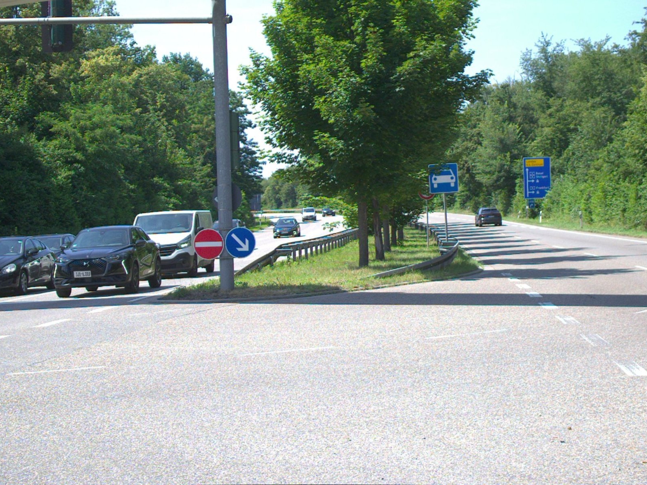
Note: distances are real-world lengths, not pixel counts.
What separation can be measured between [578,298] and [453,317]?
16.2 ft

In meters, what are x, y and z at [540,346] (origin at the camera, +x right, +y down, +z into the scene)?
(2.49, 1.18, 15.93)

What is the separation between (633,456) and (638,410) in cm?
195

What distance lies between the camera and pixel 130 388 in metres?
12.5

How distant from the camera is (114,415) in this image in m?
10.9

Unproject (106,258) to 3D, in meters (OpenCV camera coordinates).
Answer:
(-4.71, 0.34, 30.09)

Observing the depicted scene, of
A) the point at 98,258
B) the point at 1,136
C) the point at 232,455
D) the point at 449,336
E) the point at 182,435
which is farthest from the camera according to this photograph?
the point at 1,136

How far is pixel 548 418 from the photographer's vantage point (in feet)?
34.3

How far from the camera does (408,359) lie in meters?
14.8

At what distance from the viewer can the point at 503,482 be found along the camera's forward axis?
8049 mm

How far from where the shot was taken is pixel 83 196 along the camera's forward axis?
77759mm

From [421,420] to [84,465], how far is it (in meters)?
2.85

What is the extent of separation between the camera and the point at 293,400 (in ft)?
37.9

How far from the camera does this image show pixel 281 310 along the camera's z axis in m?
22.7

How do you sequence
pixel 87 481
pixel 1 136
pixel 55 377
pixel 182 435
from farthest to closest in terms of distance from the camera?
pixel 1 136 > pixel 55 377 > pixel 182 435 > pixel 87 481

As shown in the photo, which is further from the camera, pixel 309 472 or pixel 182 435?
pixel 182 435

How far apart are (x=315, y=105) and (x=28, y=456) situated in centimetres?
2467

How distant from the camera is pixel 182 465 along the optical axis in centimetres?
856

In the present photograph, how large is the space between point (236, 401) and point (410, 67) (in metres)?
21.8

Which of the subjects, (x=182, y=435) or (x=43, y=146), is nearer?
(x=182, y=435)

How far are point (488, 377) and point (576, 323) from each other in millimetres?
6197

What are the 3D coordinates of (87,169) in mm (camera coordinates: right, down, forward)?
(-13383, -4116, 78532)

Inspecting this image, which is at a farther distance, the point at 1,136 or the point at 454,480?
the point at 1,136
